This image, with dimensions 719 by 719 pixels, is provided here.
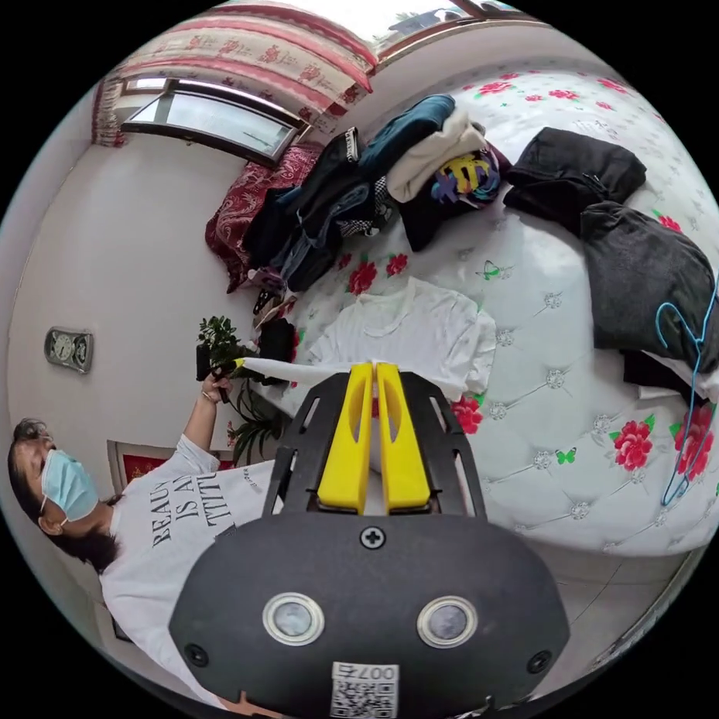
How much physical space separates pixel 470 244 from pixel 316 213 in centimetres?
46.2

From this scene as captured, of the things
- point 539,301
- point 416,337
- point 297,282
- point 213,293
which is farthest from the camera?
point 213,293

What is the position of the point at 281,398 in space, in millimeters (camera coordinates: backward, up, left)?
(-1060, -195, 400)

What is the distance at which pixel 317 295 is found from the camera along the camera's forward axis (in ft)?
3.300

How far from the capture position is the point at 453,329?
449mm

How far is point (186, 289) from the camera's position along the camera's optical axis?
4.359ft

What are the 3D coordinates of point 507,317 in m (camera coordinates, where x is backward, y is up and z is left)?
(-0.371, 0.086, -0.293)

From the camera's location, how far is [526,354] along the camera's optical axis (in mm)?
331

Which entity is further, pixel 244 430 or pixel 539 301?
pixel 244 430

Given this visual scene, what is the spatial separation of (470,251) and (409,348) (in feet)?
0.953

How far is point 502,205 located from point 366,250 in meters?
0.515

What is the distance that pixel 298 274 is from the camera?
1046 mm

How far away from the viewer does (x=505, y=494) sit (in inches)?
11.50

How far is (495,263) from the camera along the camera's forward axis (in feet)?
1.332

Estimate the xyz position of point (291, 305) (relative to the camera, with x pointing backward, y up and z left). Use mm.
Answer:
(-1238, 324, 404)

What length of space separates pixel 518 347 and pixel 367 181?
56.2cm

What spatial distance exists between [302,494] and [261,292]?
176.3 cm

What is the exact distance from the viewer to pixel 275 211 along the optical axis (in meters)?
0.757

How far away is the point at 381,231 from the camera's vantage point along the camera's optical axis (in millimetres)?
746

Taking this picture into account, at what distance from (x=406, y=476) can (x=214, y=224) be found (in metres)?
2.056

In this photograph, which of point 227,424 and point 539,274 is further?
point 227,424

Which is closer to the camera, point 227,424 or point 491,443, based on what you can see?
point 491,443

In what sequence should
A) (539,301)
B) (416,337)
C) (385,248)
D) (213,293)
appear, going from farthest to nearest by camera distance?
1. (213,293)
2. (385,248)
3. (416,337)
4. (539,301)
